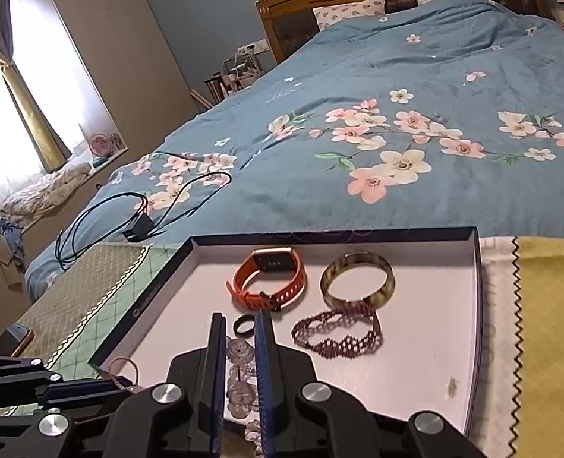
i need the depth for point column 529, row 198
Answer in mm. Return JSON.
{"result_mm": 413}
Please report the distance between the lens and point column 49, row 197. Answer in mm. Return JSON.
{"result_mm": 1945}
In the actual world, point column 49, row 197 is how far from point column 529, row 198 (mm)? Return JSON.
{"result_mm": 2355}
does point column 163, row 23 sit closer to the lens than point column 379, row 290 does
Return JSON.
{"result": false}
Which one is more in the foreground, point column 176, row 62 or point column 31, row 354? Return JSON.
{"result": "point column 31, row 354"}
